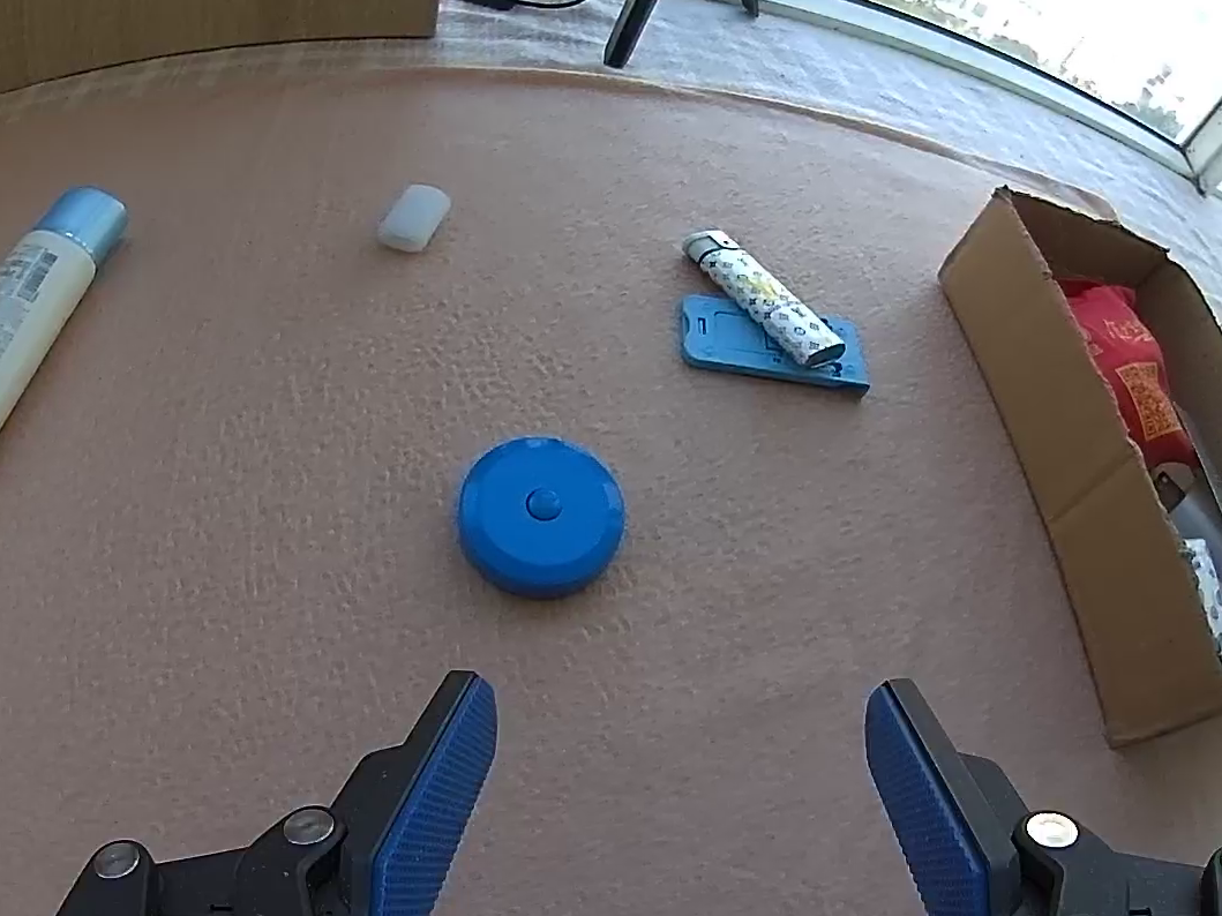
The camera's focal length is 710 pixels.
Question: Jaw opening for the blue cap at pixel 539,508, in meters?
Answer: Approximately 0.049 meters

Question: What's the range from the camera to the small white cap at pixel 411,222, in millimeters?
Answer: Approximately 251 millimeters

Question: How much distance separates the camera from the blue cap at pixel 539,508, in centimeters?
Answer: Approximately 20.5 centimeters

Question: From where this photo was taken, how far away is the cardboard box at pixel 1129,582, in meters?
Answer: Approximately 0.233 meters

